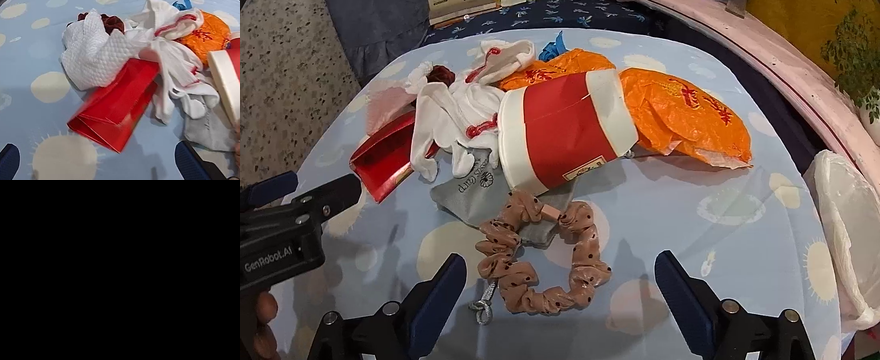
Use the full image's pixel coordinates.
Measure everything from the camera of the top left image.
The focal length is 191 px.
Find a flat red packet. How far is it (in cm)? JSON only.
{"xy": [117, 106], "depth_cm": 14.5}
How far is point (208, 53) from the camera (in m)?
0.186
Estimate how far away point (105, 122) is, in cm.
13.9
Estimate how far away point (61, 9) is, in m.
0.334
